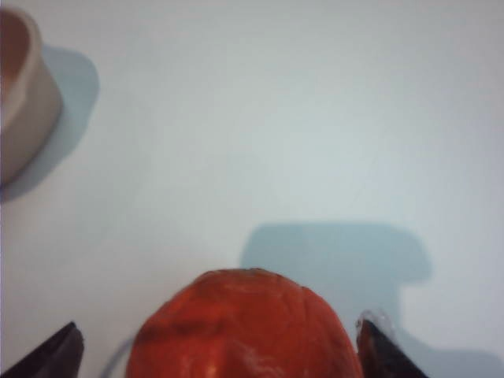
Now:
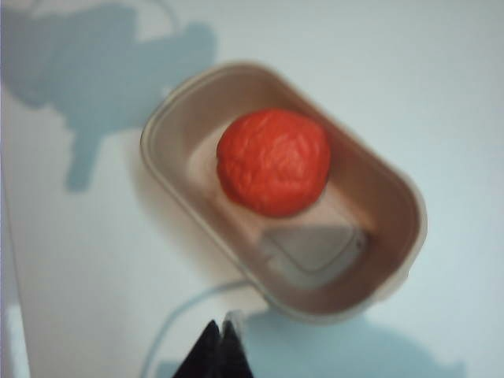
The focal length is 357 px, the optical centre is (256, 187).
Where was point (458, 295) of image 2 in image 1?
[160, 122]
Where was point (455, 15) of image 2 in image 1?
out of view
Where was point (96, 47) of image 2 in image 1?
out of view
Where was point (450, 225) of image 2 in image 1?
[143, 65]
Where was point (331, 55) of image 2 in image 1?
out of view
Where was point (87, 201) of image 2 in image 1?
out of view
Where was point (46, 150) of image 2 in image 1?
out of view
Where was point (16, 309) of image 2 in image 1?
out of view
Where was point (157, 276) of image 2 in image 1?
out of view
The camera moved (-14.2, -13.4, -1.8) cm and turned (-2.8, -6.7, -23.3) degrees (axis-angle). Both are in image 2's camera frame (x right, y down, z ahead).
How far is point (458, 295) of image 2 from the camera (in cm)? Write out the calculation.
In image 1: (160, 122)
Lens distortion: small
Corrected for the turn = (160, 122) rotated by (2.8, 6.7, 23.3) degrees = (238, 81)
Shift in x = 238 - 458 = -220 px
Pixels from centre = 238 - 256 = -18 px
Depth = (focal length · move right - pixels from centre · move ahead) / shift = (357 · (-14.2) - (-18) · (-1.8)) / (-220) = (-5069.4 - 32.4) / (-220) = -5101.8 / (-220) = 23.2 cm
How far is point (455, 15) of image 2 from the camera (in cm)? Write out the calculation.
In image 1: out of view, so can't triangulate
Depth ≈ 31.9 cm
